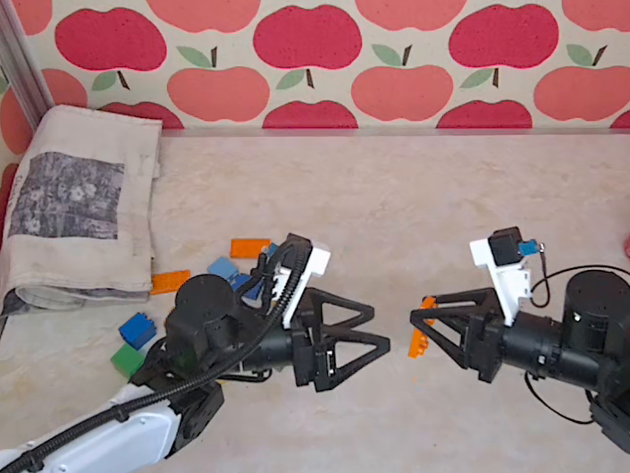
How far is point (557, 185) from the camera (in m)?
1.159
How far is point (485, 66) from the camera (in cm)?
118.0
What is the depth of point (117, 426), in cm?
55.5
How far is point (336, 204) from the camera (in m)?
1.137
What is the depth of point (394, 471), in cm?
84.2
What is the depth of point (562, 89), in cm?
120.9
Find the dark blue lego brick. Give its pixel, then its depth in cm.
(136, 332), 95.2 cm
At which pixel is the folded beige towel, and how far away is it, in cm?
(77, 230), 102.1 cm
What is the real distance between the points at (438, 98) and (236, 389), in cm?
64.1
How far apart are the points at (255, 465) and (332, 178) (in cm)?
51.4
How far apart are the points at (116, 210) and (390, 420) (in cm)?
56.4
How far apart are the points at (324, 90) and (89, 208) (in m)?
0.464
